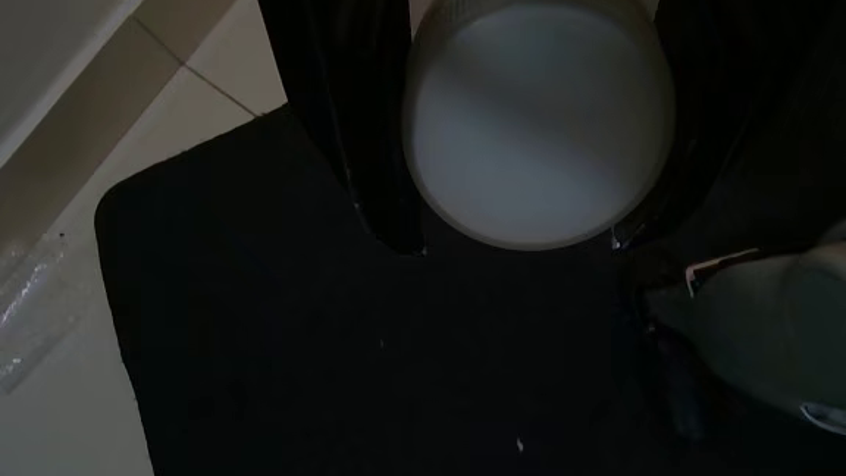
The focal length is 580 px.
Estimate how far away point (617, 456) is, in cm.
52.0
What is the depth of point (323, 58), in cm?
6.6
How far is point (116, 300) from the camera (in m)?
0.642
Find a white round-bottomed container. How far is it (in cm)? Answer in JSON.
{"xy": [539, 109], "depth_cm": 7.5}
